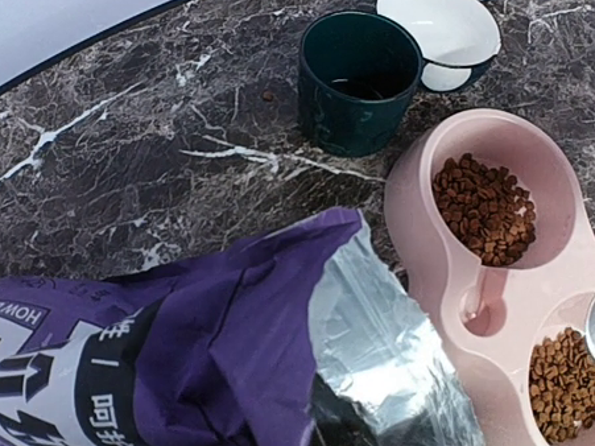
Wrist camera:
<question>What distance separates pixel column 177, row 246 from the camera? [metres] Roughly is fine. Just the number.</question>
<answer>0.33</answer>
<question>Find the depth of pixel column 129, row 16. [metres] Roughly is fine. Just the number.</question>
<answer>0.43</answer>
<question>whats closer to the camera pixel column 235, row 27 or pixel column 557, row 207</question>
<answer>pixel column 557, row 207</answer>
